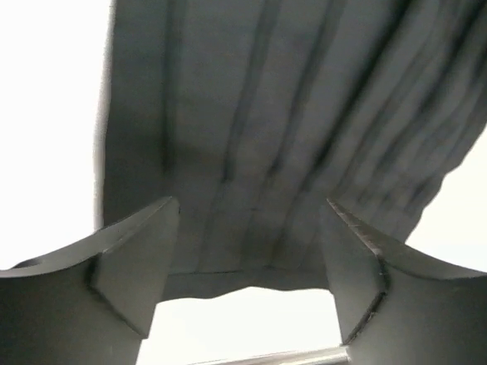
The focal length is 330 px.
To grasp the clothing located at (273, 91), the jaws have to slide right.
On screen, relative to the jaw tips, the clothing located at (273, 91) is higher.
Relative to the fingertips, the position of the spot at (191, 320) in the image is lower.
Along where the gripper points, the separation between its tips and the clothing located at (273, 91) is 108 mm.
